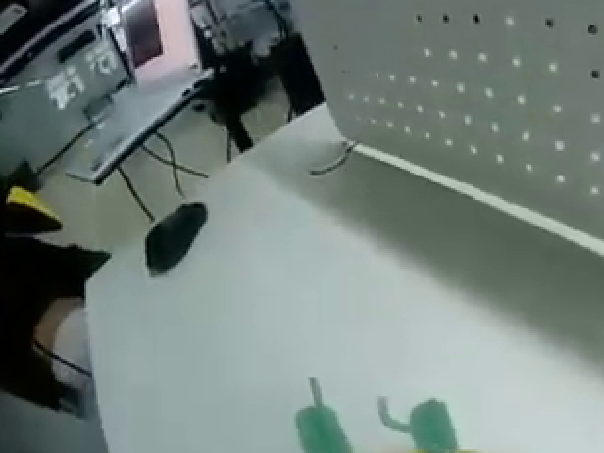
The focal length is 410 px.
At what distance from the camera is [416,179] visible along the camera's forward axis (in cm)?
37.4

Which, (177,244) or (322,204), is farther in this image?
(177,244)

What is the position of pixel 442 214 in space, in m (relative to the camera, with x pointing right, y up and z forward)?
(0.113, 0.010, 0.323)

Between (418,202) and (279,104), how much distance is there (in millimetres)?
3226

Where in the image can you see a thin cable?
(342, 159)

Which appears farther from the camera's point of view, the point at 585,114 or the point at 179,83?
the point at 179,83

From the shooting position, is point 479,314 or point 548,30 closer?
point 548,30

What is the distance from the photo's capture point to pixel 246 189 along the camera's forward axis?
1.684 ft

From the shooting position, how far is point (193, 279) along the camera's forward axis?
1.362 feet

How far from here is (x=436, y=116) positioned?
304mm

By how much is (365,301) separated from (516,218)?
130 mm

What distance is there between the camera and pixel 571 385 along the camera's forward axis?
6.80 inches

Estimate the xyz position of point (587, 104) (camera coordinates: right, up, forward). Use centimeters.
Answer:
(14.6, 7.0, 17.6)

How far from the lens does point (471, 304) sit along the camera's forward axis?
0.802ft

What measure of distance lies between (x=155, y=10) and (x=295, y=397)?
2.361 ft

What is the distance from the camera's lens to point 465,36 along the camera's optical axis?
0.226 m

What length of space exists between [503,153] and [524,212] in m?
0.053

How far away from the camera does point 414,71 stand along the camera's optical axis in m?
0.293
